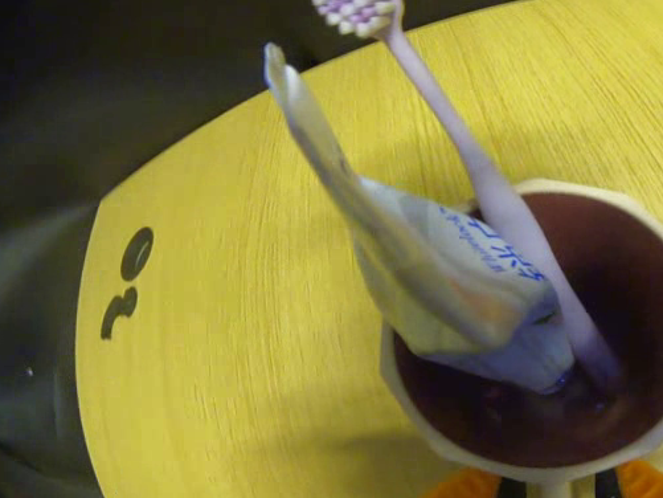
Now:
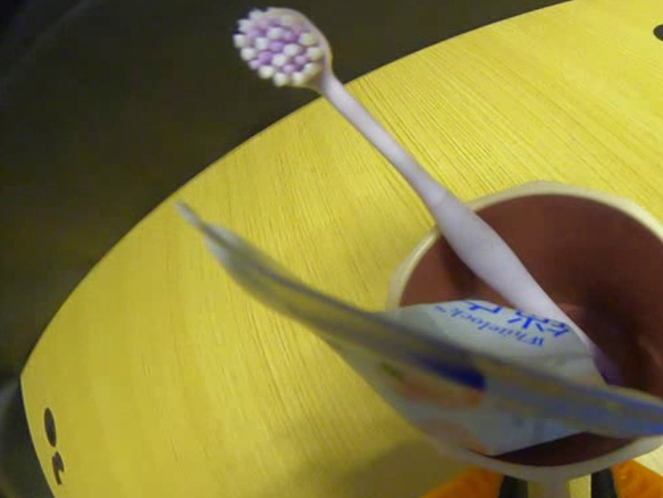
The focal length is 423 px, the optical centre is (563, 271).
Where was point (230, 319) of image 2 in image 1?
[625, 113]
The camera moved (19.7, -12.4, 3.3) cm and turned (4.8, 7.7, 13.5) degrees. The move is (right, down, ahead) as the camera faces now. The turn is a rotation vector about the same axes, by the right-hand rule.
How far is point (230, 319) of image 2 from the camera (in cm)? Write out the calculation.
In image 1: (625, 113)
Lens distortion: too large to triangulate
Estimated depth ≈ 21.1 cm
